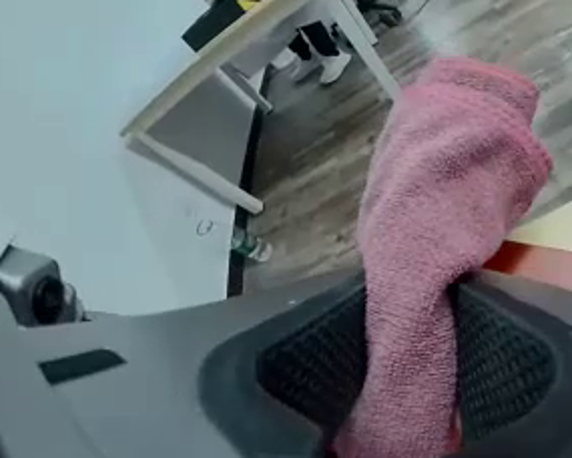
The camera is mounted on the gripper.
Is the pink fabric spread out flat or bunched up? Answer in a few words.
bunched up
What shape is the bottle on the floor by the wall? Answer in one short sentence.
The bottle is roughly cylindrical.
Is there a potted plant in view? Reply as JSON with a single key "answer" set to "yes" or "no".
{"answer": "no"}
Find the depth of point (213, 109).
The z-distance from the camera to point (213, 109) is 71.5 inches.
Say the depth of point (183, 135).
The distance between the camera and point (183, 135) comes out to 62.0 inches.
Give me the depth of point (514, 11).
In this image, the depth of point (514, 11) is roughly 36.4 inches.
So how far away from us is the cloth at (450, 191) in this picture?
Along the camera's viewing axis, the cloth at (450, 191) is 3.4 inches out.
